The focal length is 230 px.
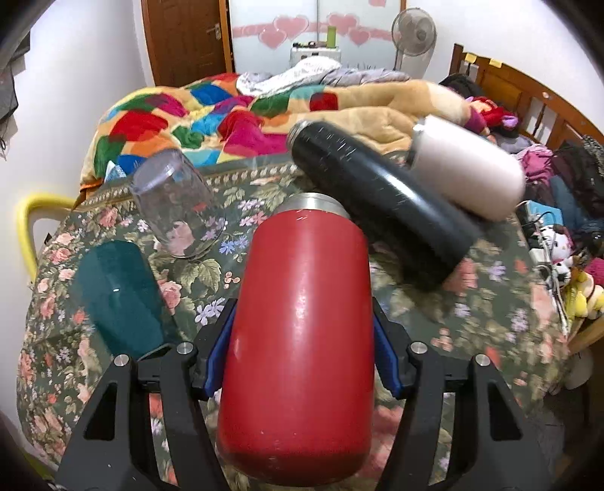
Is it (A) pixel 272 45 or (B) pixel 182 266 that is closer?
(B) pixel 182 266

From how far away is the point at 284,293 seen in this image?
0.254 ft

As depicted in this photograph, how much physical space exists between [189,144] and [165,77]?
2197 millimetres

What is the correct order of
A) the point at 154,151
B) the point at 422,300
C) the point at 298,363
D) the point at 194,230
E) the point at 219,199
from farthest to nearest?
1. the point at 154,151
2. the point at 219,199
3. the point at 194,230
4. the point at 422,300
5. the point at 298,363

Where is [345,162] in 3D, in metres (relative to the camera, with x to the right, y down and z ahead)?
(0.034, -0.065, 0.177)

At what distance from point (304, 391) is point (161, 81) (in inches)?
110.52

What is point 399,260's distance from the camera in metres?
0.180

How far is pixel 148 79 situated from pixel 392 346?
2860 millimetres

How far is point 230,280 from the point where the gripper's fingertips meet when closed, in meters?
0.072

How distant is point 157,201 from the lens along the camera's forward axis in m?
0.147

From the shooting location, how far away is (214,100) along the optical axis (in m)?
0.651

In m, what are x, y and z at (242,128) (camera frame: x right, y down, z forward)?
(-0.127, -0.241, 0.434)

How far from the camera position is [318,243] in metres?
0.088

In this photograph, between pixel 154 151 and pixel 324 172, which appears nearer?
pixel 324 172

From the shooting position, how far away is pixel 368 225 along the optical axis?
18.0cm

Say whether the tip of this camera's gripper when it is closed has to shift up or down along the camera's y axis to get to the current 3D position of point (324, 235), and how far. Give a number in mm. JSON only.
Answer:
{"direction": "up", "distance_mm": 38}

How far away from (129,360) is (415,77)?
220.2cm

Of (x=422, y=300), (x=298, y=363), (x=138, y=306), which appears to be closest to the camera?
(x=298, y=363)

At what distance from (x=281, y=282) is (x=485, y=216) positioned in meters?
0.237

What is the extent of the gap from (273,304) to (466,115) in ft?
2.380

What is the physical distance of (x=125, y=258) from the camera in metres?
0.128

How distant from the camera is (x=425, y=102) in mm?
452

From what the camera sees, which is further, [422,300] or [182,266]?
[182,266]

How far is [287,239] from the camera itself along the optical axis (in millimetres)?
89

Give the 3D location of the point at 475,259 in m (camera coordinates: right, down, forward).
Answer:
(0.167, 0.015, 0.179)

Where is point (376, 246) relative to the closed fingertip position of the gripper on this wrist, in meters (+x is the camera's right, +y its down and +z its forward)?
(0.063, -0.032, 0.059)

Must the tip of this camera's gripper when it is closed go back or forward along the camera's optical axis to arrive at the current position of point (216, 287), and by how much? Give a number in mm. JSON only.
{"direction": "forward", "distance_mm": 41}
